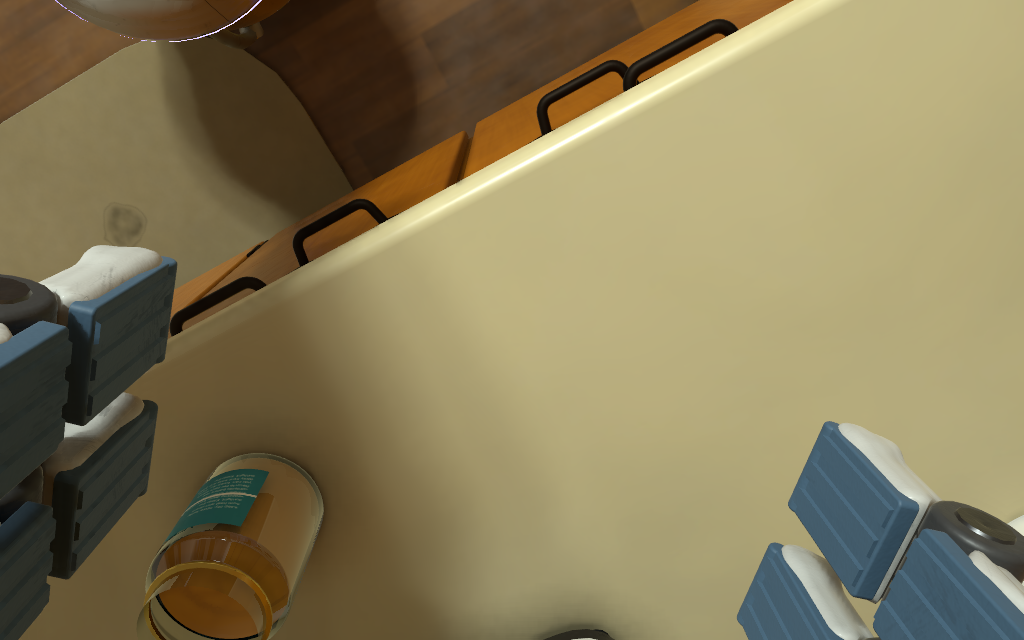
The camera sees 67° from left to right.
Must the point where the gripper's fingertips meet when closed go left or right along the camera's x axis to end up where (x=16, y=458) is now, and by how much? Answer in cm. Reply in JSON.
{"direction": "left", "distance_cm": 5.5}

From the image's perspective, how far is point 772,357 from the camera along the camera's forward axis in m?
0.485

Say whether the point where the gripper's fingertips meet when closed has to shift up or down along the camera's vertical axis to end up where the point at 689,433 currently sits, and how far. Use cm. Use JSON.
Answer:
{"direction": "down", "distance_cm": 4.9}

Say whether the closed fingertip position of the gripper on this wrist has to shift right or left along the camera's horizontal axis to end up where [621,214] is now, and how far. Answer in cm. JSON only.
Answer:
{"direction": "right", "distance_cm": 7.0}

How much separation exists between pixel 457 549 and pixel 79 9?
80.0cm

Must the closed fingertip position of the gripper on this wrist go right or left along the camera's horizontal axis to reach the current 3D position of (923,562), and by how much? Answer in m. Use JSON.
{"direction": "right", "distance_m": 0.065}

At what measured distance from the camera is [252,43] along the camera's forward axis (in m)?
1.146

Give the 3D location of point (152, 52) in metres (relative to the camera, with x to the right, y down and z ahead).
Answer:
(-0.590, -0.439, 1.265)

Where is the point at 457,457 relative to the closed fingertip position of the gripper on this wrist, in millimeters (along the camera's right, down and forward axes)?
(-30, 65, 358)

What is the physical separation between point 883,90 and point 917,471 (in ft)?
0.829

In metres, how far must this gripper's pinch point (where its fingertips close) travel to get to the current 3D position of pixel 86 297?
0.072

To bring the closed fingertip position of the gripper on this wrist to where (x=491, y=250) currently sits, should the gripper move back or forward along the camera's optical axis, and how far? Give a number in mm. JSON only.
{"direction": "forward", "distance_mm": 312}

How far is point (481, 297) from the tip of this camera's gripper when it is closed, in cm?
32.4

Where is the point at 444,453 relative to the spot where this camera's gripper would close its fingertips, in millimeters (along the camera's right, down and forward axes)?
(-39, 62, 357)

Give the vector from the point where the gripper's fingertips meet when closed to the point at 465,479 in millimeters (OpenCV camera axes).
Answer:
(-25, 80, 364)

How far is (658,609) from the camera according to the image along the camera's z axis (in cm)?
54.9

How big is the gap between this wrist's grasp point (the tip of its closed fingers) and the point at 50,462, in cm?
7.1

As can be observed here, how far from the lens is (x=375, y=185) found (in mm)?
1105

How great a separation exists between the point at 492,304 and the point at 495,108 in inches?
35.87

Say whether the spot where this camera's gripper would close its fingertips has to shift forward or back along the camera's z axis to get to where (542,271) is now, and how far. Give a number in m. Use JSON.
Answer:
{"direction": "forward", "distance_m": 0.317}
